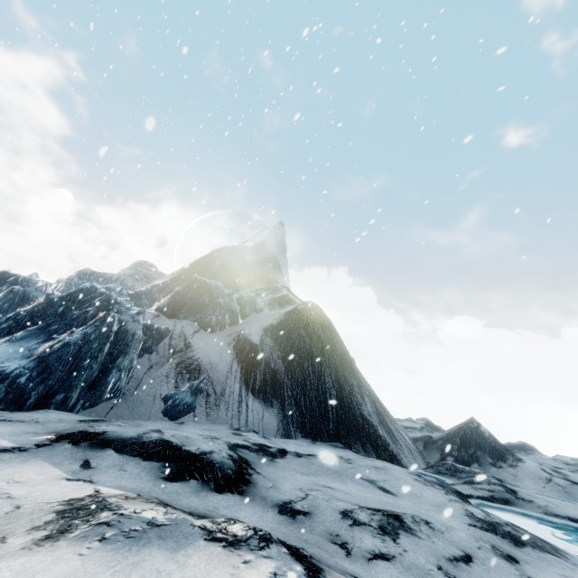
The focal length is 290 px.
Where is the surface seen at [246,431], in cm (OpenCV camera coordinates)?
(-180, 598, 1215)

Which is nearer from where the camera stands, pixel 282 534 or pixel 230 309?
pixel 282 534

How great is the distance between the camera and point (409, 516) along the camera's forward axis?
6.33 m

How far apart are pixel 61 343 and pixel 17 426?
18.3 ft

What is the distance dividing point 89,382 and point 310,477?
980 cm

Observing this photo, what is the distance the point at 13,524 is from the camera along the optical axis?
336 centimetres

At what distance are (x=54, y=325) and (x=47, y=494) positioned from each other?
1211 centimetres

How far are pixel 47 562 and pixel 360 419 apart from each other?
1759 centimetres

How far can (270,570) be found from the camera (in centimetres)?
287

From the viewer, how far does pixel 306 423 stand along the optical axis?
53.4 ft

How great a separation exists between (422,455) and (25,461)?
73.2 ft

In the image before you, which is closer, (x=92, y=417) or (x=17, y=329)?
(x=92, y=417)

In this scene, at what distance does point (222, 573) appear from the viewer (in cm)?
270

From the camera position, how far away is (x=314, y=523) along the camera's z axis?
16.9ft

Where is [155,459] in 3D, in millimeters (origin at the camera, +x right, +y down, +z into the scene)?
(-2935, 3751, 6367)

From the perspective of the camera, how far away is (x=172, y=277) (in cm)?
3931

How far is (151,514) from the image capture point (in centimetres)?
367

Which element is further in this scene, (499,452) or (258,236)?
(258,236)

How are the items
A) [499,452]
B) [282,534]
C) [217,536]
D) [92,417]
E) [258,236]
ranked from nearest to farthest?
[217,536] < [282,534] < [92,417] < [499,452] < [258,236]

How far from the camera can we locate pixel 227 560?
2904 mm

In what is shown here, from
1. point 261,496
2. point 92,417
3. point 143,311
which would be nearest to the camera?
point 261,496

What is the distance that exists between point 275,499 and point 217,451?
221 centimetres

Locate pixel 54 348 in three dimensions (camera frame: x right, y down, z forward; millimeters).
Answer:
(-9560, 2413, 11789)
